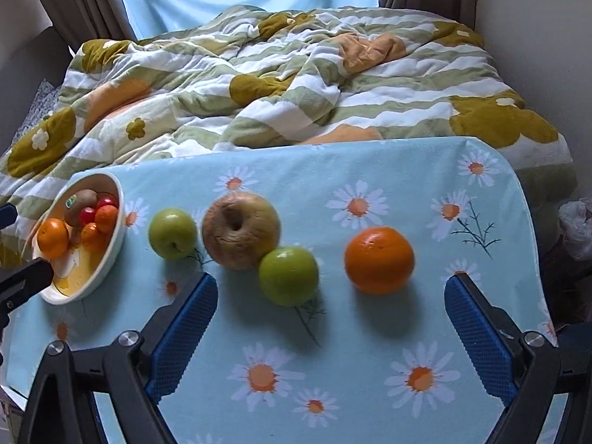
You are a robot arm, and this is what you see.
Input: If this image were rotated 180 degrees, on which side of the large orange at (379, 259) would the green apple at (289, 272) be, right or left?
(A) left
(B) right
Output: B
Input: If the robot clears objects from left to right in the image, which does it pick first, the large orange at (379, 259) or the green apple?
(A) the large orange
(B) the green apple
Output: B
